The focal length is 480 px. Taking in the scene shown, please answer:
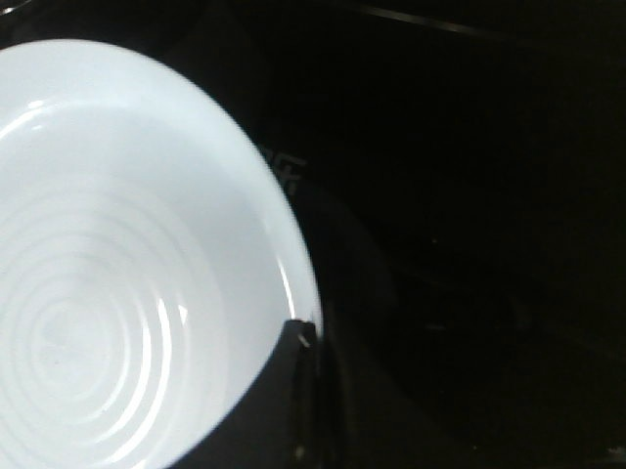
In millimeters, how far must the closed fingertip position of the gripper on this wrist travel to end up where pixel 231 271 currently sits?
33

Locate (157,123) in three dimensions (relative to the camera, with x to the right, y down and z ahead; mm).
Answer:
(-42, -27, 132)

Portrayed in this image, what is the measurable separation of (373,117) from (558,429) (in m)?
0.119

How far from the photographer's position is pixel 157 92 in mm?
129

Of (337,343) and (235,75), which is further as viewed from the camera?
(235,75)

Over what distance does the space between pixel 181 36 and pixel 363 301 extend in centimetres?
14.3

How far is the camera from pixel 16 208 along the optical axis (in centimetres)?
14.2

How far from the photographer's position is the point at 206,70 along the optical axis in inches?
8.25

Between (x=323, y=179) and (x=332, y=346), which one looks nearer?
(x=332, y=346)

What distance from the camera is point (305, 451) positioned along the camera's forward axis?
0.068 m

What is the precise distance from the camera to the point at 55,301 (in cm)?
13.8

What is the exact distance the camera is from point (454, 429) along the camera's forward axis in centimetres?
15.6

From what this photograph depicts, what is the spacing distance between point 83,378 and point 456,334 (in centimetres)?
11.5

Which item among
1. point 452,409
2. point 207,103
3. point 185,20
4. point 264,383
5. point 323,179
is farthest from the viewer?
point 185,20

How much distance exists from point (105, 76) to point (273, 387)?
0.318 feet

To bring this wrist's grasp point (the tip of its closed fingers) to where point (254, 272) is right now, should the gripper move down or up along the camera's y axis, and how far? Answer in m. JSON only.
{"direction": "up", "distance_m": 0.019}

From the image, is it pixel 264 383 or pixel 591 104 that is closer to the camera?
pixel 264 383

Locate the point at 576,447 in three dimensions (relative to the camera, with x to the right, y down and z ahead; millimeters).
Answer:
(80, 67, 145)

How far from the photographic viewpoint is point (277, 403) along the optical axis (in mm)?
78

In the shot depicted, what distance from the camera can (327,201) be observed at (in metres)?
0.182

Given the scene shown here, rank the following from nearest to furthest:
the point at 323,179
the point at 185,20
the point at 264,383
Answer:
the point at 264,383
the point at 323,179
the point at 185,20

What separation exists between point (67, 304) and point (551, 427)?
14.8 centimetres

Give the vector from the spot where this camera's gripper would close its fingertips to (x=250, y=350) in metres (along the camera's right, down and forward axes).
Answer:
(-0.018, 0.001, 0.010)

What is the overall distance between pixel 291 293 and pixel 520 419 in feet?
0.288

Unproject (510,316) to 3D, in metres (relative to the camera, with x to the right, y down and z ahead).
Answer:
(0.065, 0.030, 0.157)

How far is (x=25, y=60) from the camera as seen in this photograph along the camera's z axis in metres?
0.133

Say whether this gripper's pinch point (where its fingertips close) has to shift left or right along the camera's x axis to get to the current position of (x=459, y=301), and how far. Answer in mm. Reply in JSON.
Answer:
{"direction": "right", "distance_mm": 47}
